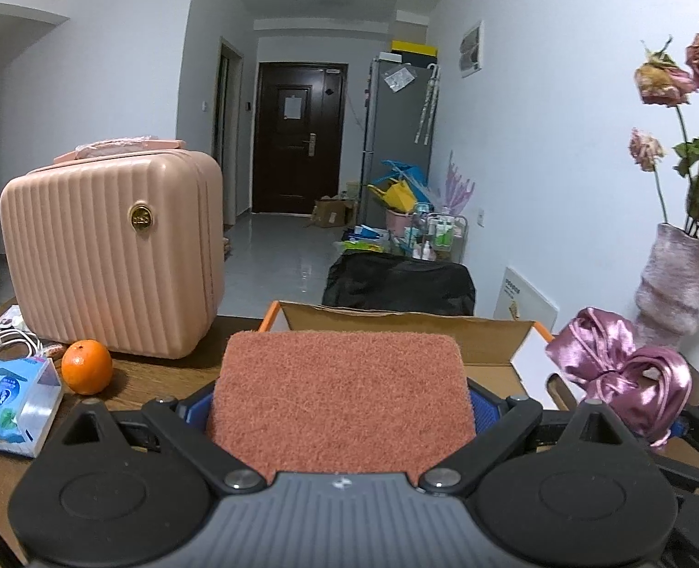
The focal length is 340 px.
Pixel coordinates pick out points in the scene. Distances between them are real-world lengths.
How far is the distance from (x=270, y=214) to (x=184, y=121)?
227.2 centimetres

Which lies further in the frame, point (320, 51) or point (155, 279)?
point (320, 51)

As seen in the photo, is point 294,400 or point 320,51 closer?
point 294,400

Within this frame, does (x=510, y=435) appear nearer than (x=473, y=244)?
Yes

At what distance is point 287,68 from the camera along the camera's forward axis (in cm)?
379.7

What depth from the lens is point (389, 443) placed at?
3.96 inches

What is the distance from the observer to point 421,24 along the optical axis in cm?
268.4

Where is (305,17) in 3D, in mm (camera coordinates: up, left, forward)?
(3325, 533, 3297)

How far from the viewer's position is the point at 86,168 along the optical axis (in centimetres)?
25.8

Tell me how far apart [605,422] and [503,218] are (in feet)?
5.034

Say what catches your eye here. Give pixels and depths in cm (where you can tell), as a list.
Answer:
- black chair [399,281]: 113.6 cm
- pink ribbed case [112,254]: 29.2 cm
- tissue pack [15,400]
- brown table [162,382]: 32.8 cm
- open cardboard box [483,341]: 39.9 cm
- reddish-brown scouring sponge [340,395]: 11.3 cm

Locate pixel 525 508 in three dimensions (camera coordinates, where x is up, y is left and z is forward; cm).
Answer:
(-3.9, -3.1, 4.5)

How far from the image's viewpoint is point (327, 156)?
170.30 inches

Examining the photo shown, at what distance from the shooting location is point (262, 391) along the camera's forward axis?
112mm

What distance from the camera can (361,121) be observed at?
4143 millimetres

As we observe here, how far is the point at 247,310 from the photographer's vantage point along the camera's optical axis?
2085 millimetres

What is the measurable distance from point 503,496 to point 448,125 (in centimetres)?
257.1

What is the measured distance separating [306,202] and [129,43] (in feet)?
10.287
